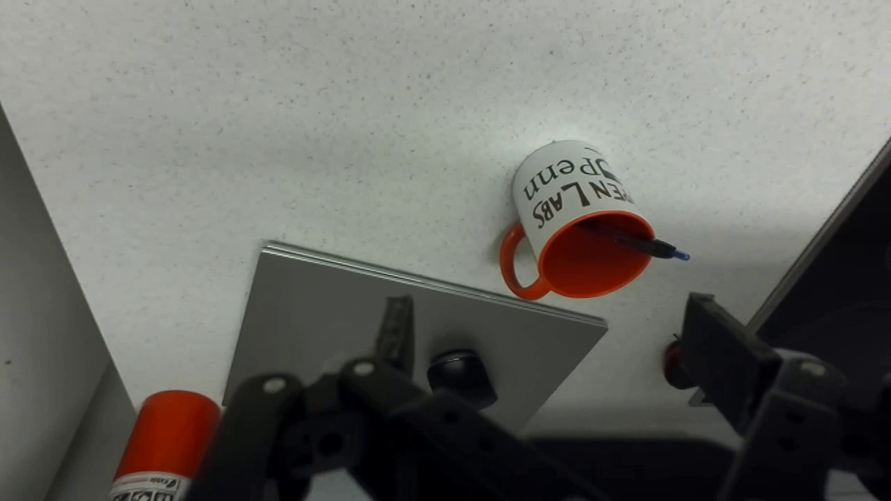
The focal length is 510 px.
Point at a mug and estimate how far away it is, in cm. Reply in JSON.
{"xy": [573, 202], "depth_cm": 35.4}
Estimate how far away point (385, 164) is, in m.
0.41
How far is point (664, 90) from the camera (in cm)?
39.4
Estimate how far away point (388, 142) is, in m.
0.40
